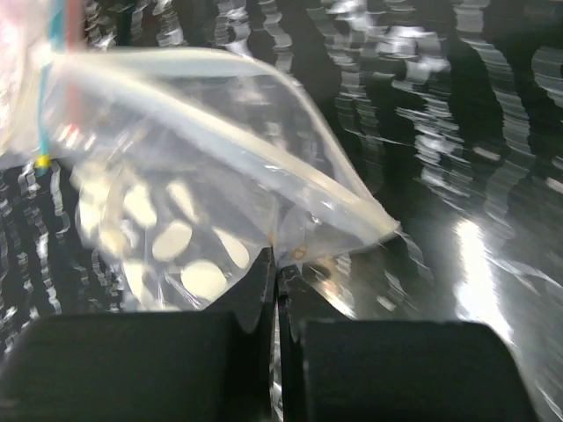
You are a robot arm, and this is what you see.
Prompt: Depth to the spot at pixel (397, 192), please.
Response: 0.249 meters.

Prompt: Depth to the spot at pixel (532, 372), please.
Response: 0.221 meters.

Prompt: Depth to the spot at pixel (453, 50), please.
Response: 0.235 meters.

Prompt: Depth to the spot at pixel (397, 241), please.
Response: 0.250 meters.

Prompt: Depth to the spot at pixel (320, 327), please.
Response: 0.034 meters.

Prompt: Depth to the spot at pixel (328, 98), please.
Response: 0.267 meters.

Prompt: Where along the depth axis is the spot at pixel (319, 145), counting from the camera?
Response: 0.269 meters.

